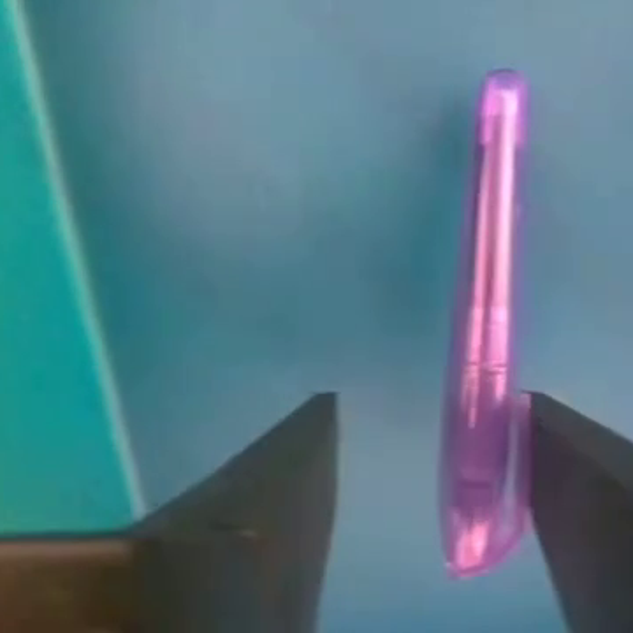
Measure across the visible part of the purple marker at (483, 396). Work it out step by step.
True size ≈ 9.2 cm
Opposite edges: (482, 87), (484, 570)
Apparent size = √((484 - 482)² + (570 - 87)²) = 483 px
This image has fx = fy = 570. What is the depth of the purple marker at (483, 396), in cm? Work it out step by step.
Depth = focal length · true size / apparent size = 570 · 9.2 / 483 = 10.9 cm
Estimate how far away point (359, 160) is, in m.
0.115
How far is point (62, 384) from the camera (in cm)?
12.7
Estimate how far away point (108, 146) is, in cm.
11.2
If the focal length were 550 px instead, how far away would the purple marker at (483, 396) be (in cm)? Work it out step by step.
Depth = focal length · true size / apparent size = 550 · 9.2 / 483 = 10.5 cm
